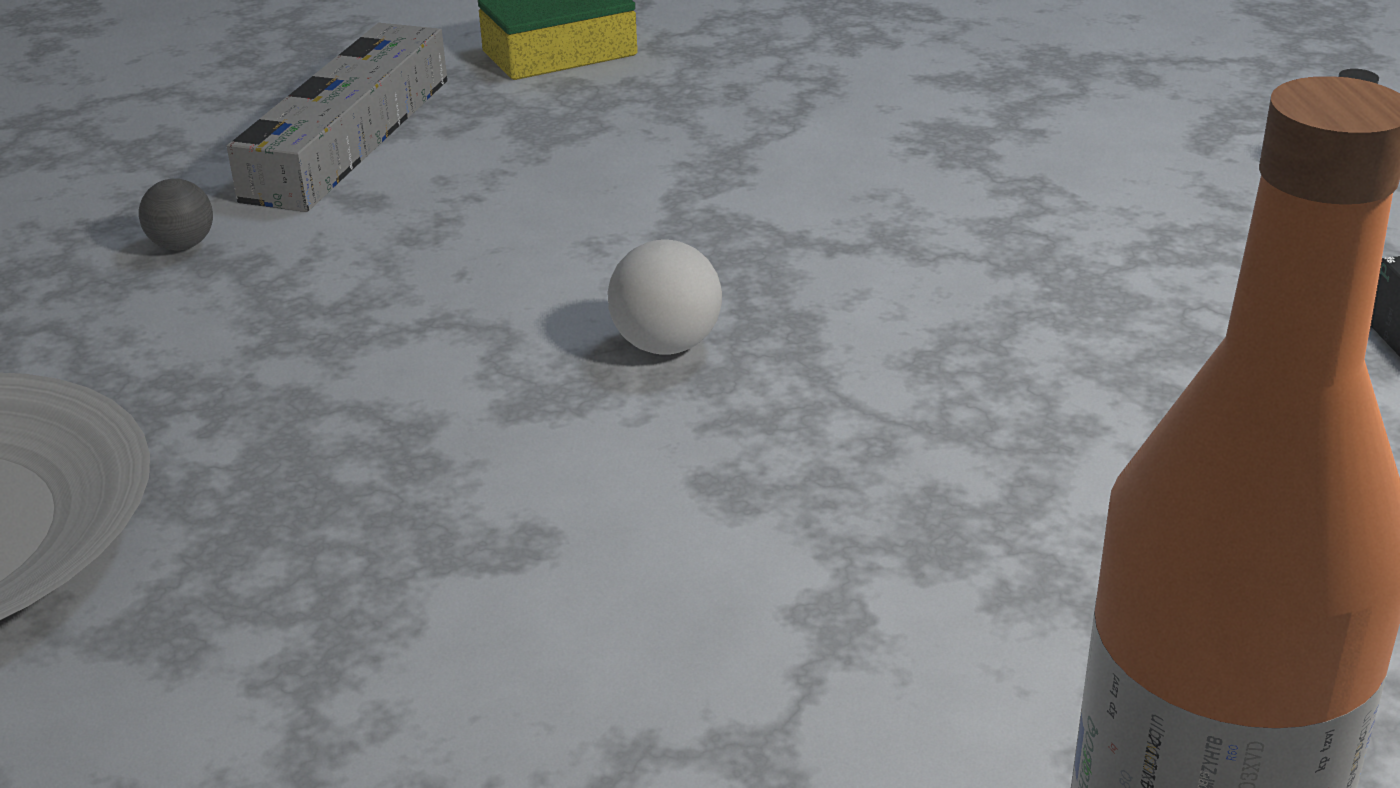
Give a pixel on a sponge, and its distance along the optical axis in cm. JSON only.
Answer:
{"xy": [556, 34], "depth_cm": 115.1}

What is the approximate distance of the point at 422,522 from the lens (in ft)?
2.473

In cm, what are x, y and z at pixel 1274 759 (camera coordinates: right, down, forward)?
(14.5, 9.2, 43.5)

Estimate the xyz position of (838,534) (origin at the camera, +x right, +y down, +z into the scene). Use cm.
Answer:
(5.9, 6.0, 74.0)

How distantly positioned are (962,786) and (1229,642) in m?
0.217

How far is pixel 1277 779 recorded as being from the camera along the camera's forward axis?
0.439m

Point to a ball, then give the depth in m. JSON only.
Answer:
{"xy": [175, 214], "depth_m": 0.942}

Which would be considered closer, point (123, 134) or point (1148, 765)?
point (1148, 765)

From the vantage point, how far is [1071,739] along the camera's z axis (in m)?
0.635

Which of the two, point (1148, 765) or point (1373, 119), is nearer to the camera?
point (1373, 119)

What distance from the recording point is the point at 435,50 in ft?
3.714

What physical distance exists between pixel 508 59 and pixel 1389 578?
32.83 inches

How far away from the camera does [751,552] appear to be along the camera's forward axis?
2.397 feet

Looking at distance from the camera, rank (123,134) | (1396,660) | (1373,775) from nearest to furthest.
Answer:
(1373,775) → (1396,660) → (123,134)

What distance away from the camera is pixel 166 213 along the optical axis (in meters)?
0.941

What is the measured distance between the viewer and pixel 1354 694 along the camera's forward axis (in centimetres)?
43.0

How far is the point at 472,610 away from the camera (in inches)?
27.71

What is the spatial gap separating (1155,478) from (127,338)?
2.030 ft

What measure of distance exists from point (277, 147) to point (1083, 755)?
66.1 cm
